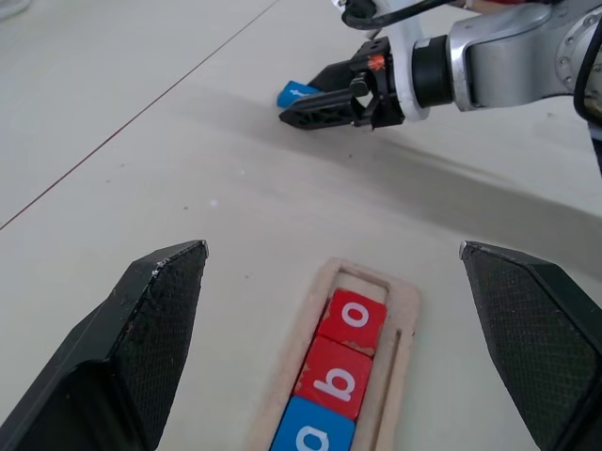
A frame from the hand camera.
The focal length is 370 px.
* **nearest to cam (the point at <504, 76>|the point at <118, 305>):** point at <118, 305>
* **depth of the point at <463, 72> (centimeters):** 24
* **proximity winner the point at <336, 315> vs the point at <504, 207>:** point at <336, 315>
